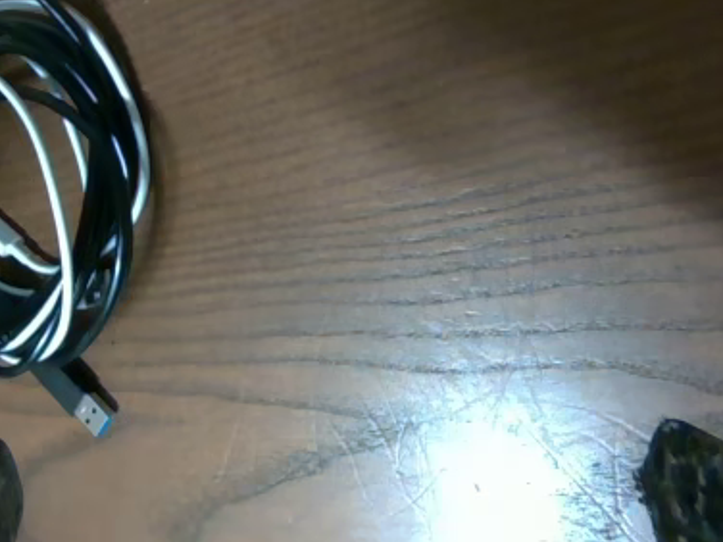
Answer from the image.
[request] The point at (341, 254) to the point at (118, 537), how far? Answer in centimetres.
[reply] 15.0
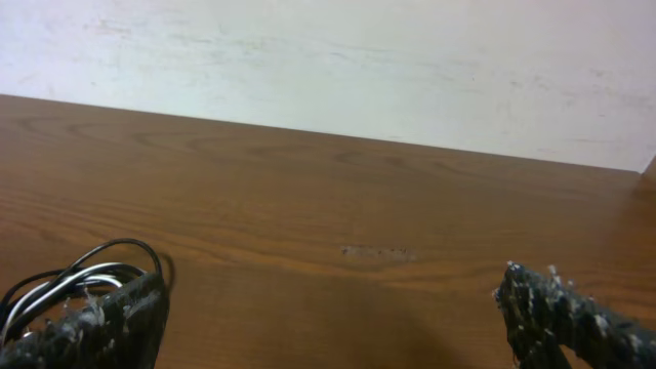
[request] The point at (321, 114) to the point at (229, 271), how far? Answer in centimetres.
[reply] 33.9
